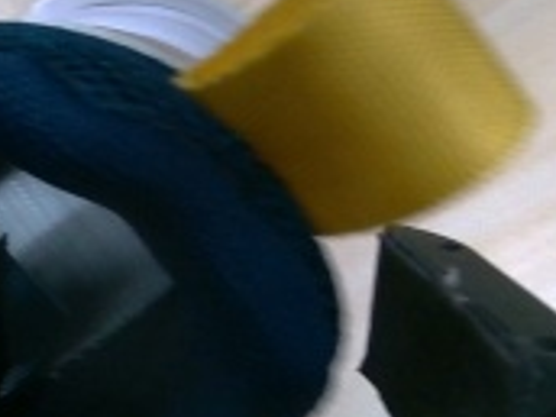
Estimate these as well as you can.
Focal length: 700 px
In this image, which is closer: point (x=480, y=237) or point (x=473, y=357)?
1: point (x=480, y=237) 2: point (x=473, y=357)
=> 2: point (x=473, y=357)
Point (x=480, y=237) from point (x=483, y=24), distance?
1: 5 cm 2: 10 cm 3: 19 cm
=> 1: 5 cm
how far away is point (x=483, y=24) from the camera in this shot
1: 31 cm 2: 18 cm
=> 2: 18 cm
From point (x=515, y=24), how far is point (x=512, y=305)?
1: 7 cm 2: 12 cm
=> 2: 12 cm
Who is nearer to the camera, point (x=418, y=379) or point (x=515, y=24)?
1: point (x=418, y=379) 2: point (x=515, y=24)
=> 1: point (x=418, y=379)
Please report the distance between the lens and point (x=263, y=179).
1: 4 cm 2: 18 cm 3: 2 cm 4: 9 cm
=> 4: 9 cm
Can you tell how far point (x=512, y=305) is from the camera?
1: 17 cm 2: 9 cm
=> 2: 9 cm
